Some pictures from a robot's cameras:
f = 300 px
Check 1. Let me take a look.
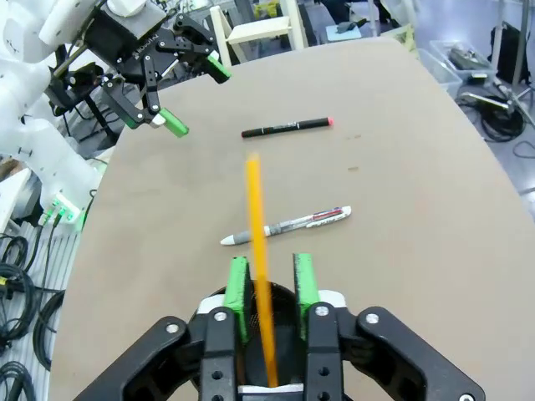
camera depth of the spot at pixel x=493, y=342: 19.0 cm
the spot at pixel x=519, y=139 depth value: 115.1 cm
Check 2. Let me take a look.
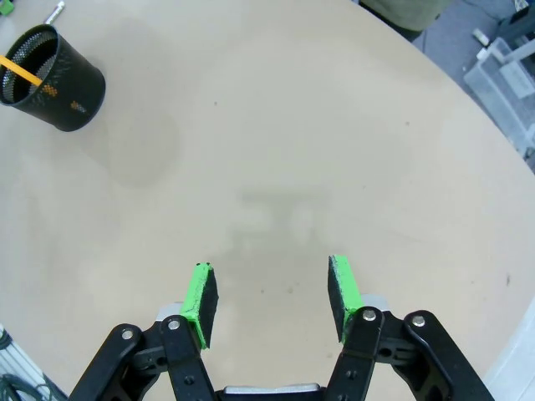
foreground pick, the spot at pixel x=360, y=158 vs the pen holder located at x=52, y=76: The pen holder located at x=52, y=76
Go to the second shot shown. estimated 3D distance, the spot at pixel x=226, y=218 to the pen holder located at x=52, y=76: 20.4 cm
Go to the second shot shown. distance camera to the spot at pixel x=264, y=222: 28.0 cm
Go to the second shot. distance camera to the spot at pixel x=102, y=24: 28.2 cm
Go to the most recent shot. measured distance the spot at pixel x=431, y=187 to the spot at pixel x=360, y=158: 8.4 cm
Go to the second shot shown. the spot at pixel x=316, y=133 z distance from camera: 28.3 cm
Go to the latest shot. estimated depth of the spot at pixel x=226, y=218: 27.9 cm
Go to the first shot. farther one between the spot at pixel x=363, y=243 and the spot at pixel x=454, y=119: The spot at pixel x=454, y=119
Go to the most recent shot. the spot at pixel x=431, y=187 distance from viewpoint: 28.6 cm
